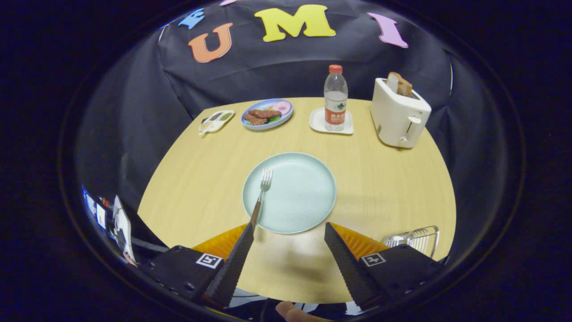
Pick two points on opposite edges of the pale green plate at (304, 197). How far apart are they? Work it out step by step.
True size ≈ 20.7 cm
Opposite edges: (242, 201), (336, 185)
Size in the image = √((336 − 242)² + (201 − 185)²) = 95 px
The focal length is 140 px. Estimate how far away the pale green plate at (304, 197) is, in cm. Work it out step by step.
Depth = focal length × true size ÷ size in the image = 140 × 20.7 ÷ 95 = 30.5 cm
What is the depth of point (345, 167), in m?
0.339
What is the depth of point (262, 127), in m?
0.454
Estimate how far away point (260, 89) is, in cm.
68.3
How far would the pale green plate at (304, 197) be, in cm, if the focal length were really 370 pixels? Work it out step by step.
Depth = focal length × true size ÷ size in the image = 370 × 20.7 ÷ 95 = 80.6 cm
